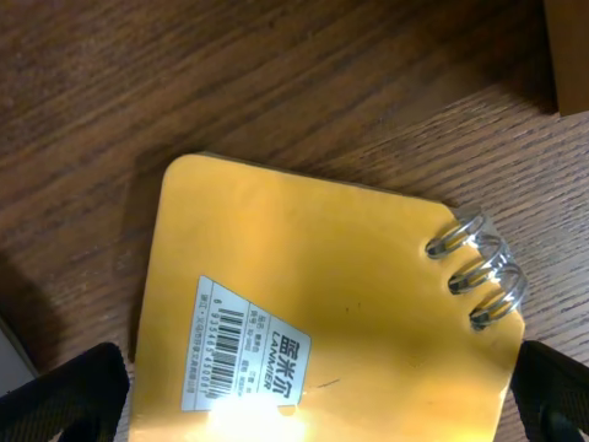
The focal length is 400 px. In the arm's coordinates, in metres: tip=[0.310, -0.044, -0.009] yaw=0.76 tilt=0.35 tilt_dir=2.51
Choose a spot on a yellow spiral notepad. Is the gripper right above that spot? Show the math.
Yellow spiral notepad: at (336, 283)
Spot straight below the gripper: (321, 362)
Offset right in the image ≈ 0.004 m
Offset up in the image ≈ 0.023 m
Image right, in the arm's axes = (cos(yaw), sin(yaw)) = (cos(0.76), sin(0.76)) = (0.725, 0.689)
Image up, in the arm's axes = (-sin(yaw), cos(yaw)) = (-0.689, 0.725)
Move = offset right × image right + offset up × image up = 0.004 × (0.725, 0.689) + 0.023 × (-0.689, 0.725) = (-0.013, 0.019) m
New position = tip + move = (0.310, -0.044) + (-0.013, 0.019) = (0.297, -0.025) m
Distance to move = √((-0.013)² + 0.019²) = 0.023 m
Lined up (within 0.02 m)? 0.023 ≥ 0.02, so no
